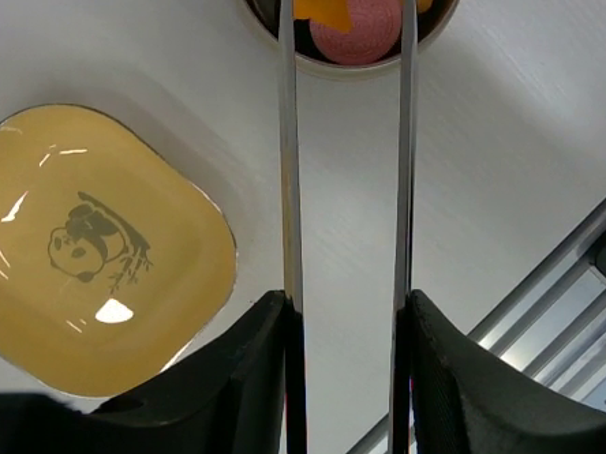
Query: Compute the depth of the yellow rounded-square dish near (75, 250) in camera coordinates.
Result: Roughly 31.5 cm
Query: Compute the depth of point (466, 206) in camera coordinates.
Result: Roughly 31.9 cm
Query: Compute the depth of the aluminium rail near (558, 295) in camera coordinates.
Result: Roughly 33.5 cm
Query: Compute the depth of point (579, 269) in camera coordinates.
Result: Roughly 33.1 cm
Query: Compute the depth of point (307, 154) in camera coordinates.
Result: Roughly 30.9 cm
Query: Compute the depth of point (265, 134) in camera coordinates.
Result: Roughly 30.6 cm
